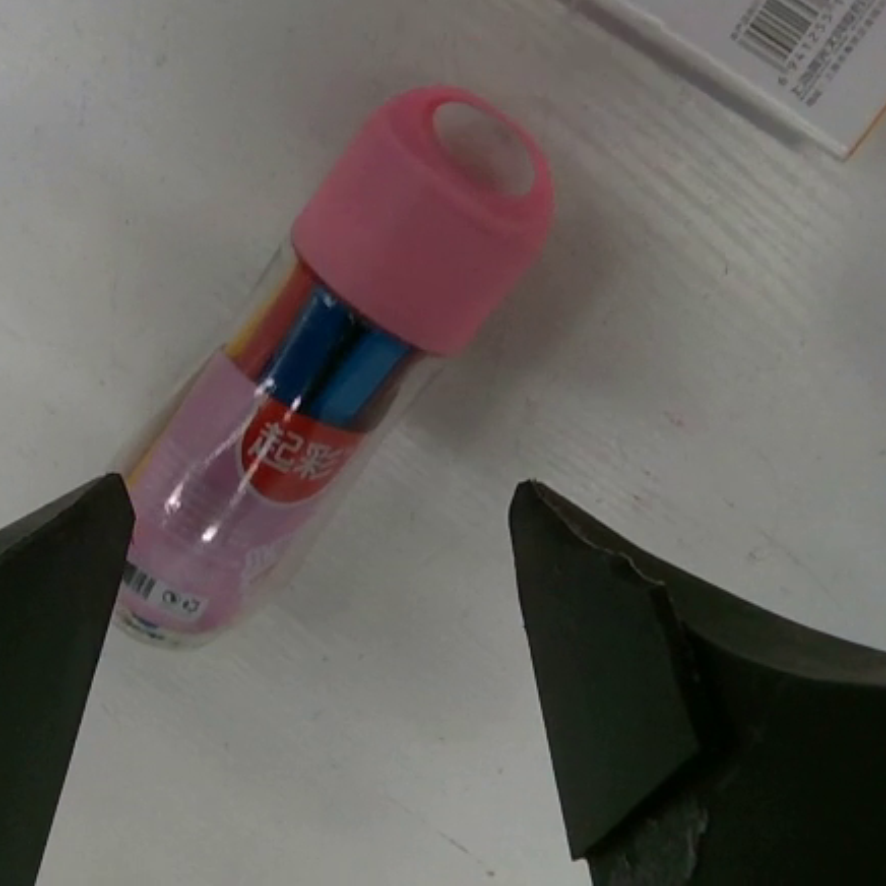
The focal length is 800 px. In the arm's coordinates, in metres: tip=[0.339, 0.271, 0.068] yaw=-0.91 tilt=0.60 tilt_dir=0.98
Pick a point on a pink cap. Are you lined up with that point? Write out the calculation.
Pink cap: pixel (413, 230)
Spot straight below the gripper: (337, 466)
Offset right in the picture ≈ 0.015 m
Offset up in the picture ≈ 0.048 m
Picture right, in the arm's axes = (cos(yaw), sin(yaw)) = (cos(-0.91), sin(-0.91)) = (0.614, -0.790)
Picture up, in the arm's axes = (-sin(yaw), cos(yaw)) = (0.790, 0.614)
Move = offset right * picture right + offset up * picture up = 0.015 * (0.614, -0.790) + 0.048 * (0.790, 0.614) = (0.047, 0.018) m
Target = tip + move = (0.339, 0.271) + (0.047, 0.018) = (0.386, 0.289) m
Length of the move = sqrt(0.047^2 + 0.018^2) = 0.050 m
Lined up (within 0.02 m)? 0.050 >= 0.02, so no
